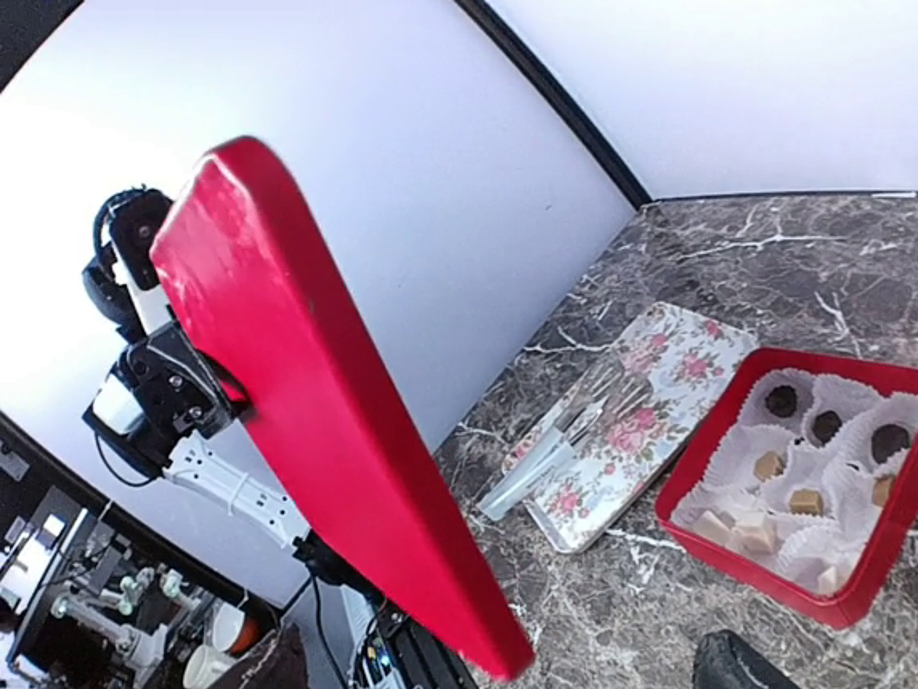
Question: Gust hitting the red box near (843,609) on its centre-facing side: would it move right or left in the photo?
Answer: right

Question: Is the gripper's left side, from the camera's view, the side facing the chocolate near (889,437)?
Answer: no

